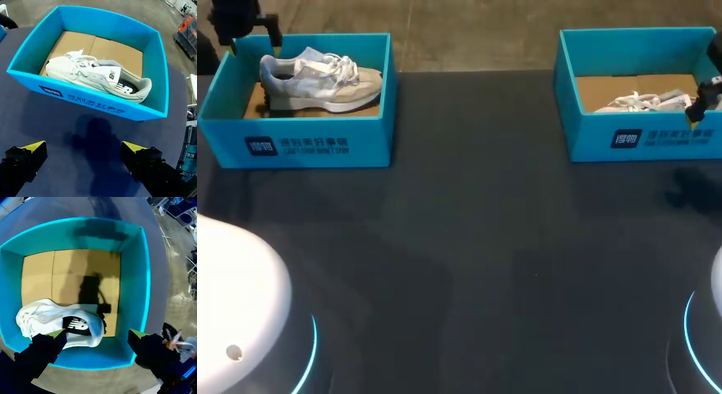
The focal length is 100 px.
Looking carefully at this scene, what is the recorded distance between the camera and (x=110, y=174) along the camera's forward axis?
26.6 cm

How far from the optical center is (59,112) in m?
0.291

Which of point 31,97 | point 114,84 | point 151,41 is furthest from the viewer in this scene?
point 151,41

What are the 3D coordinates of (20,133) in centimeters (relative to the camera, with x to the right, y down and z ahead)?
(-25.1, 11.1, 25.3)

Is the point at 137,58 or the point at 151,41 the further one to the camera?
the point at 137,58

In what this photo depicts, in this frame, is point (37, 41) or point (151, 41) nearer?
point (37, 41)

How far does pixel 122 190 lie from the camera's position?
25.4cm

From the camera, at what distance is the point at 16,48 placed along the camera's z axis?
32.6 cm

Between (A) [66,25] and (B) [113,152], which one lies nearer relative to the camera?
(B) [113,152]

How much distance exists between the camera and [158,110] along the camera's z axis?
221 millimetres

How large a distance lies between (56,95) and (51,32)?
9.20 inches

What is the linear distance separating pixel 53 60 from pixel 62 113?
0.513 feet

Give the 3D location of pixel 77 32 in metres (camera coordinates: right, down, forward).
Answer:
(-0.080, -0.284, 0.370)

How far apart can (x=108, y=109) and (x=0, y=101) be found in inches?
15.36

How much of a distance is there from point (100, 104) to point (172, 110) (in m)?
0.342

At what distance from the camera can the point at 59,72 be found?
0.249m

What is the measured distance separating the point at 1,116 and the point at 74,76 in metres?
0.318

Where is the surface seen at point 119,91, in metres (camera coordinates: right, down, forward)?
(0.048, -0.016, 0.233)

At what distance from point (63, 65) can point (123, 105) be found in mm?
180

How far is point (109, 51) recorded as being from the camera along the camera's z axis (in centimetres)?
36.7

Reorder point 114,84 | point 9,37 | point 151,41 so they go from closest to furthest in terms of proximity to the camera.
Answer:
point 114,84, point 151,41, point 9,37

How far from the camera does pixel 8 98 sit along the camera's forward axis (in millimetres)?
272

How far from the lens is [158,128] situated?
32.9cm
